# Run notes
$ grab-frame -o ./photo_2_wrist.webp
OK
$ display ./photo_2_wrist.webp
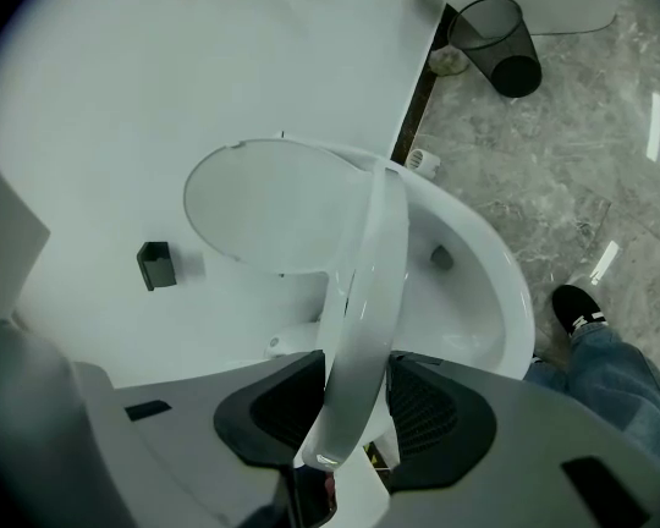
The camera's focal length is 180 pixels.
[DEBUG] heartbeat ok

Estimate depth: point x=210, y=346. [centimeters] About 109.2 cm.
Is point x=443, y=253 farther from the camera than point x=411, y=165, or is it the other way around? Point x=411, y=165.
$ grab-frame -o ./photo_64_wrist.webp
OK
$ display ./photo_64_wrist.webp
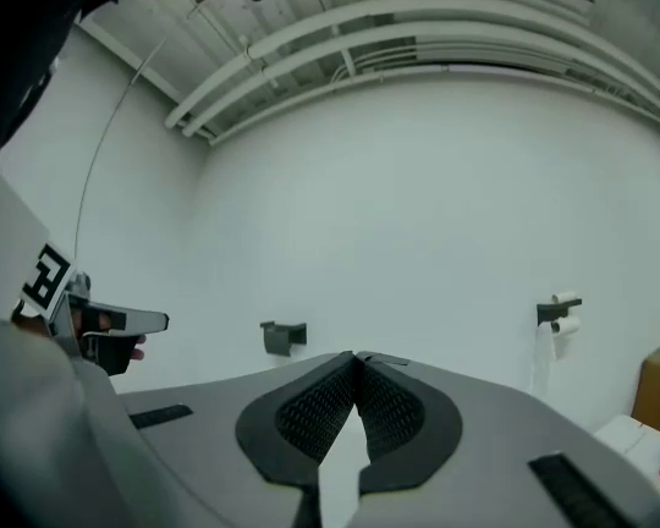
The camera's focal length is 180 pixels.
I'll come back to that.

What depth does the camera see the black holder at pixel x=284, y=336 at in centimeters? About 69.8 cm.
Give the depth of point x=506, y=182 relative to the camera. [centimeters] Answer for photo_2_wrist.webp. About 39.4 cm.
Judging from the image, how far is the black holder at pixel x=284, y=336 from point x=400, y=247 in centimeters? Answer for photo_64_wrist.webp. About 58.1 cm.
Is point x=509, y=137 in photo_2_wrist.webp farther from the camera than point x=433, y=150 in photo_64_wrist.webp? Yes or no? No.
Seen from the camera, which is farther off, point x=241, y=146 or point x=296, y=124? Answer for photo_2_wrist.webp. Point x=296, y=124.
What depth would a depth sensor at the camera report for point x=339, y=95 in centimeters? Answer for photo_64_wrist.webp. About 102.1 cm.
